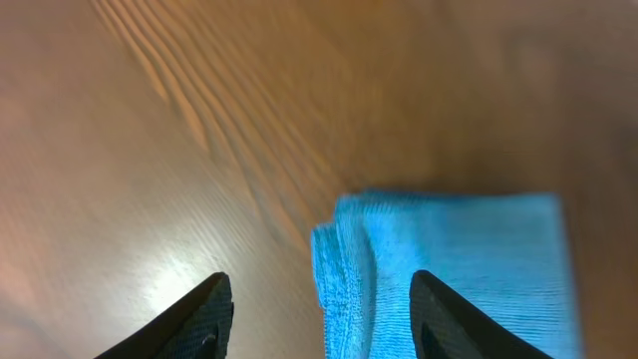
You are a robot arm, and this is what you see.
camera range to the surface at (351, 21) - 28 cm
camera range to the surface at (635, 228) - 23 cm
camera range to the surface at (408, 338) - 20 cm
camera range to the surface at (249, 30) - 29 cm
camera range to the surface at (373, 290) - 20 cm
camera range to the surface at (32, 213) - 28 cm
